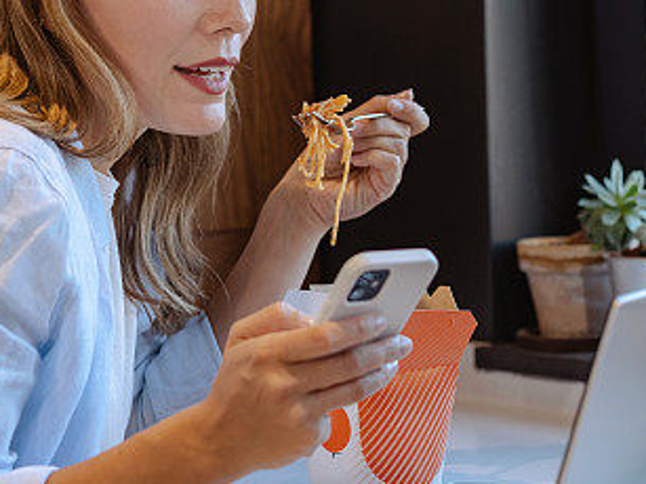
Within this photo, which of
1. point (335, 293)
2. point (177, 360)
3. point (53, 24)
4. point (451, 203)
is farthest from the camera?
point (451, 203)

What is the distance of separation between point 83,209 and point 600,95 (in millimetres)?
966

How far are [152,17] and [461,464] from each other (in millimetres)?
538

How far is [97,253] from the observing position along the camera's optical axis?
4.35ft

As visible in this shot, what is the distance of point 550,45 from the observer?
201 centimetres

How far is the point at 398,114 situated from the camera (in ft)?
5.12

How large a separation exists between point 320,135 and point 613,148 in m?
0.59

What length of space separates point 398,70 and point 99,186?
2.44ft

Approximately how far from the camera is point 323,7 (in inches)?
83.7

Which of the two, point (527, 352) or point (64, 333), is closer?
point (64, 333)

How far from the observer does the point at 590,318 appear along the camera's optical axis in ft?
6.08

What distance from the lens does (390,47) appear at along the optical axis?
204 centimetres

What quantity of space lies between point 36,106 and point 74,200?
0.12 m

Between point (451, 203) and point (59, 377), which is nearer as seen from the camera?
point (59, 377)

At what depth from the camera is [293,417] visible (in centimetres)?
108

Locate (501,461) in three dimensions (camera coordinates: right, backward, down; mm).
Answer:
(177, -1545, 217)

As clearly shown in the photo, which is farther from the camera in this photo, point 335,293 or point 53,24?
point 53,24

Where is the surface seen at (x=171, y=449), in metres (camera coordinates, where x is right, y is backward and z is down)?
(-0.10, -1.10, 0.14)

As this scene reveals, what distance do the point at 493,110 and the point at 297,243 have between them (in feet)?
1.31

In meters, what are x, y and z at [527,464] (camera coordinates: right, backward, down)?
(0.20, -1.53, 0.22)

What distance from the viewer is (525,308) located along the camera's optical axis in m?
1.99

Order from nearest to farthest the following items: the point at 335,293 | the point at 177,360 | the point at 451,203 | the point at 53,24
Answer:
the point at 335,293, the point at 53,24, the point at 177,360, the point at 451,203

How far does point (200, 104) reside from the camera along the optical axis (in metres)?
1.38
